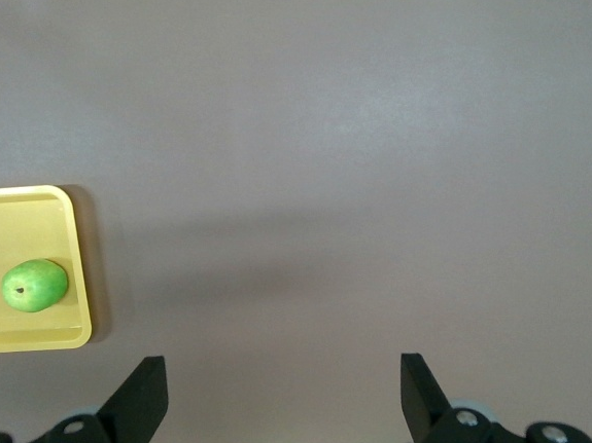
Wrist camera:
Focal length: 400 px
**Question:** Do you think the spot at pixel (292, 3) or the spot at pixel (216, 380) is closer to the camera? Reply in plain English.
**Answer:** The spot at pixel (292, 3) is nearer the lens.

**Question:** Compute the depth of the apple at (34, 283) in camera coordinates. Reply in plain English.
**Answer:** About 0.597 meters.

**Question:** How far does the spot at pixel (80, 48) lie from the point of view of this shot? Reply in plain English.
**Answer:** I'd say 0.600 meters.

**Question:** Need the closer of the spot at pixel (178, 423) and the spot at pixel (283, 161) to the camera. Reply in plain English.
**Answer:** The spot at pixel (283, 161) is closest.

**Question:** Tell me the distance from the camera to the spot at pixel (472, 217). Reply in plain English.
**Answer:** Somewhere near 0.595 meters.

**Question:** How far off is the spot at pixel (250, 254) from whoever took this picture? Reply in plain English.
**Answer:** Maybe 0.633 meters.

